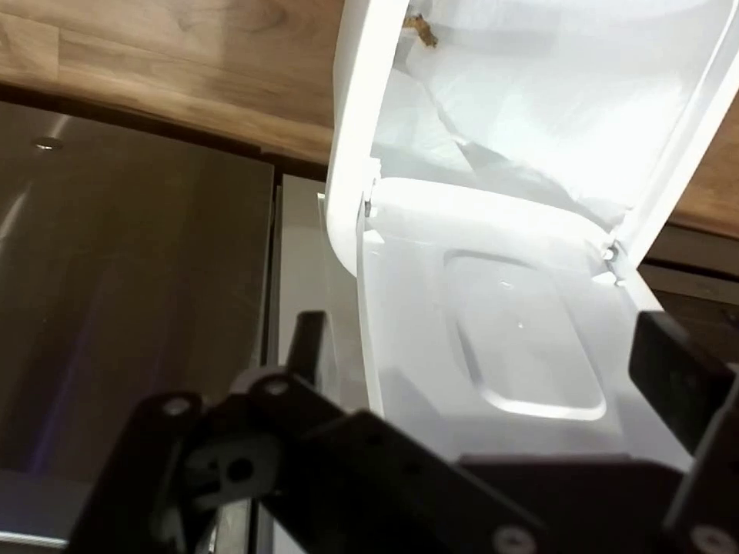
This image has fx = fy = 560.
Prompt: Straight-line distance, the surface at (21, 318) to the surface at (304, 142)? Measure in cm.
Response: 65.3

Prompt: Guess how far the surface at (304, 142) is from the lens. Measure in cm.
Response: 105.2

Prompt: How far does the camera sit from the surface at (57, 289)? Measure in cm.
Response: 53.4

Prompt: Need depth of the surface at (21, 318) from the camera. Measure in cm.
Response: 49.3

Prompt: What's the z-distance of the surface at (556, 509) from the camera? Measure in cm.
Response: 8.4

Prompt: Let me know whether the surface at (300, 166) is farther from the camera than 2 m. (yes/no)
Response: No

